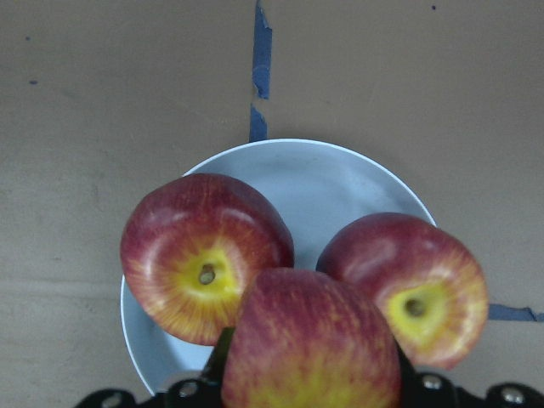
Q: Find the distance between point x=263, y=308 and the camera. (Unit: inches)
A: 5
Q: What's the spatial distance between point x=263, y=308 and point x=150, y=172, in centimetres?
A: 13
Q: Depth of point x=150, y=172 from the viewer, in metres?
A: 0.22
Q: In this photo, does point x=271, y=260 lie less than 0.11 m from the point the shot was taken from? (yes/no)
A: No
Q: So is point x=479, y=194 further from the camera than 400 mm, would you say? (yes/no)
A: No
